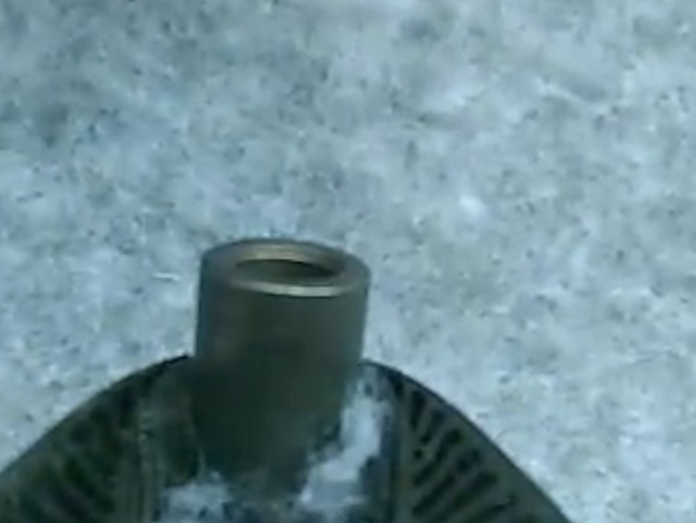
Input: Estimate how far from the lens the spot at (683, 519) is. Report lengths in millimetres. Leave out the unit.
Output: 155
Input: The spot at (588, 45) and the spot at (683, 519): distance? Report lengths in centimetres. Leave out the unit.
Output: 7.1
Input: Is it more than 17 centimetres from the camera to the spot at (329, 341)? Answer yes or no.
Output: no
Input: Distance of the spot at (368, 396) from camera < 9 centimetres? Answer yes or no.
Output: no
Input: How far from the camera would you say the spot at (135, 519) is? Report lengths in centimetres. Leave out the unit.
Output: 10.2
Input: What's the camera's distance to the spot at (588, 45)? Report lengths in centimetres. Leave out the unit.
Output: 15.5
